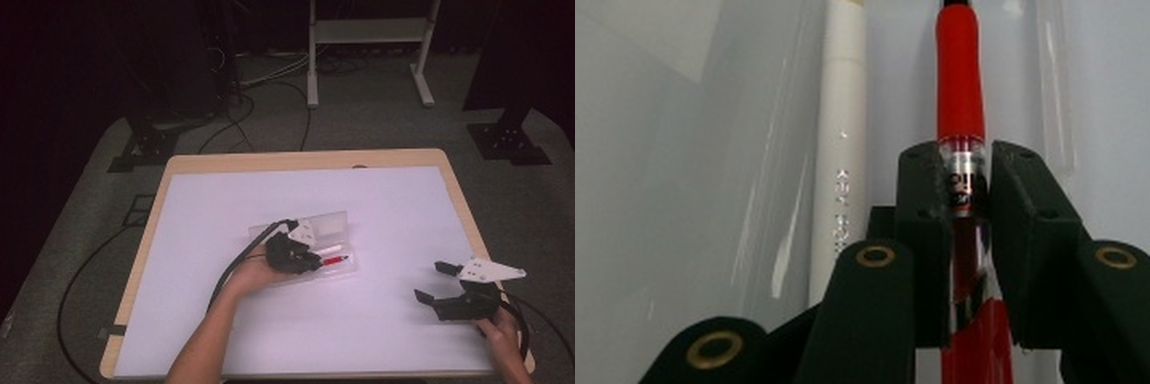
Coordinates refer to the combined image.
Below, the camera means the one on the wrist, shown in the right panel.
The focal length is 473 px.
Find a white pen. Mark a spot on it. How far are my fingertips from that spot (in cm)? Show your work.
Where the fingertips would meet: at (964, 181), depth: about 11.4 cm
White pen: at (844, 117), depth: about 12.6 cm
Ahead = object depth - fingertip depth = 12.6 - 11.4 = 1.2 cm
Right of the fingertips: about -3.1 cm
Down from the fingertips: about -1.6 cm
Straight-line distance = sqrt(ahead^2 + right^2 + down^2) = sqrt(1.2^2 + (-3.1)^2 + (-1.6)^2) = 3.7 cm
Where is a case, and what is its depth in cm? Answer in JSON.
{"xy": [1046, 52], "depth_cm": 14.7}
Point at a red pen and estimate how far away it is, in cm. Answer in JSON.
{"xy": [960, 74], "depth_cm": 9.8}
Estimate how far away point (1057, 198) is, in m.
0.08
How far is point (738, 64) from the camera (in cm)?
12.0
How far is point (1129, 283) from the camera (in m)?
0.07
